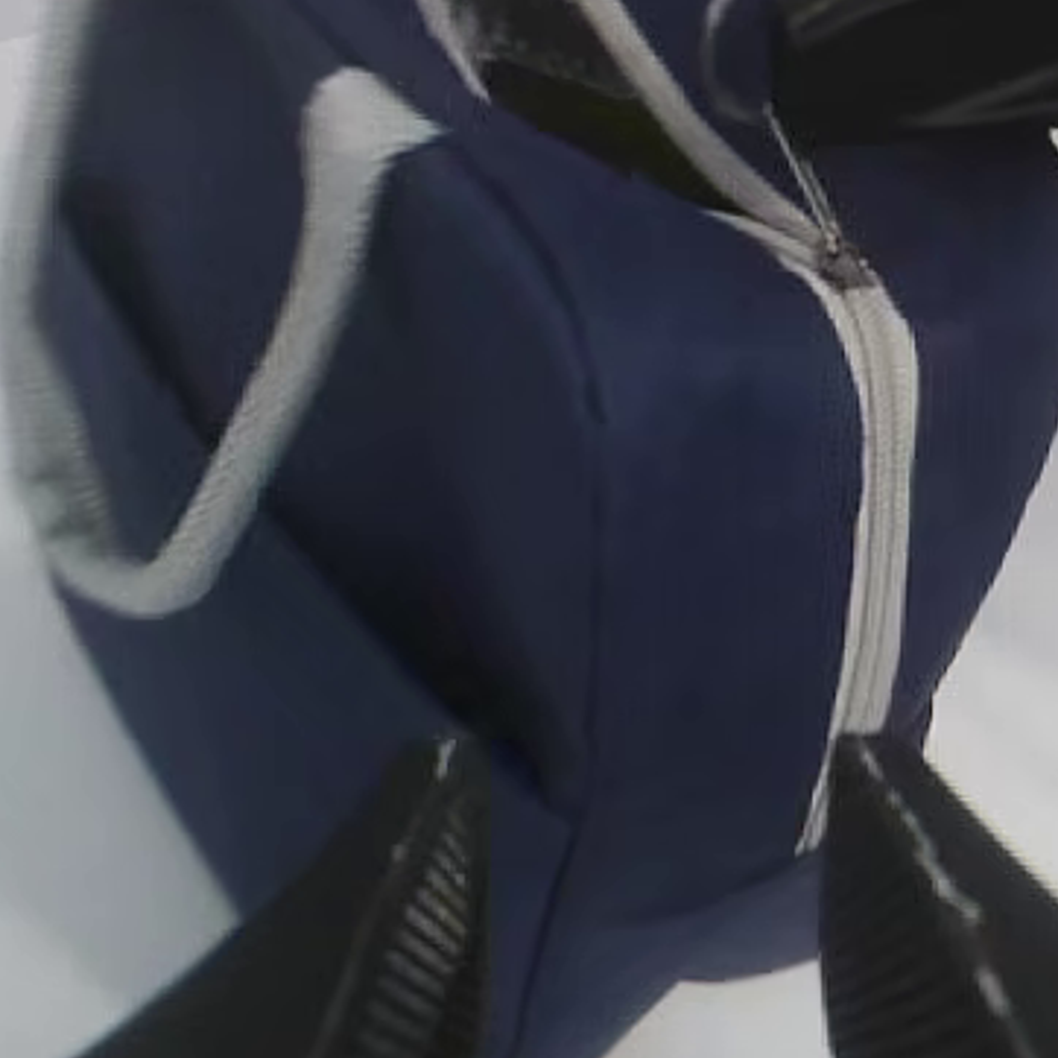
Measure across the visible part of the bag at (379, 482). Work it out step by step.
Physical size ~ 19.9 cm
Endpoints: (15, 445), (1003, 547)
Apparent size = sqrt((1003 - 15)**2 + (547 - 445)**2) = 993 px
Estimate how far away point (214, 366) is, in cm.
26.1
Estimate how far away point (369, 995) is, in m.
0.079
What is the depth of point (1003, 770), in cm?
43.8
